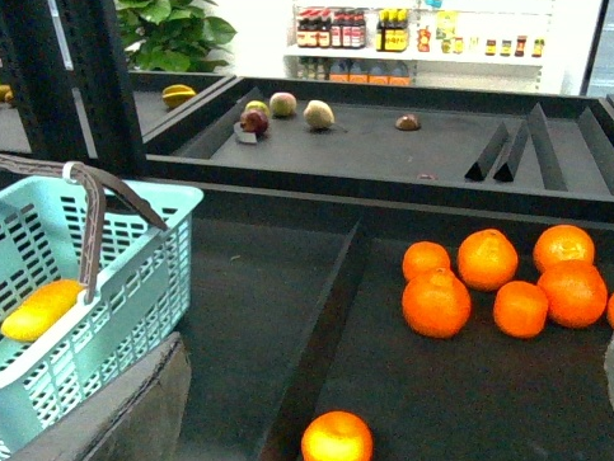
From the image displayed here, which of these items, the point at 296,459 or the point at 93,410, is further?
the point at 296,459

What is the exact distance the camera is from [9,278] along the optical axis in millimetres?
730

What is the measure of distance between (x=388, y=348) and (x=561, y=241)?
0.331 meters

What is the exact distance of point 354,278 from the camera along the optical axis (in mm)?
798

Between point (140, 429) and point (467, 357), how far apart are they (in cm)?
64.9

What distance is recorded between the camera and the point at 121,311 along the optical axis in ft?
1.839

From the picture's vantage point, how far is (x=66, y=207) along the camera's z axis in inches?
29.61

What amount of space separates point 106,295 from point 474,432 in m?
0.431

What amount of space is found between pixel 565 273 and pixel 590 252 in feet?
0.322

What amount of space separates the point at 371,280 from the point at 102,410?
0.764 metres

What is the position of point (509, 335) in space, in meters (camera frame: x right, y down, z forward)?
(0.286, 0.149, 0.696)

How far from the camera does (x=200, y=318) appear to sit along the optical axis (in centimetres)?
76.5

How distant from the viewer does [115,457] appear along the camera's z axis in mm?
77

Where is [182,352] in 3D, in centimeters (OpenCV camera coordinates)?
(-2.4, 2.4, 10.0)

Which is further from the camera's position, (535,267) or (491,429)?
(535,267)

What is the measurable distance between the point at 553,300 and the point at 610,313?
0.080 metres

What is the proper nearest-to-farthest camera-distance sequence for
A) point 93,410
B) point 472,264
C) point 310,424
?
point 93,410 → point 310,424 → point 472,264

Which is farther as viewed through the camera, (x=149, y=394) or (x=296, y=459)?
(x=296, y=459)

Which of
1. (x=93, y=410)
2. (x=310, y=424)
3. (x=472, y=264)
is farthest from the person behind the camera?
(x=472, y=264)

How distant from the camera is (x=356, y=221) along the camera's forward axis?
36.57 inches

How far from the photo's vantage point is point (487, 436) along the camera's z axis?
0.566 metres

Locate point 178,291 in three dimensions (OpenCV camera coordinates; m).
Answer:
(-0.177, 0.084, 0.715)

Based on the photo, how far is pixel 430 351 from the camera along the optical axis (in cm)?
68.5
